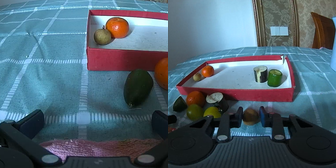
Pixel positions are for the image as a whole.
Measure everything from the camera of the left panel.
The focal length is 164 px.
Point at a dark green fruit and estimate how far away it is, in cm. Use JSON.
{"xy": [138, 86], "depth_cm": 16.3}
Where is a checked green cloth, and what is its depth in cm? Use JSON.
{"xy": [15, 65], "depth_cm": 22.9}
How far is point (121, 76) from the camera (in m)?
0.214
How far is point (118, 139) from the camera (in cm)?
13.7
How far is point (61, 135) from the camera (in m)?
0.140
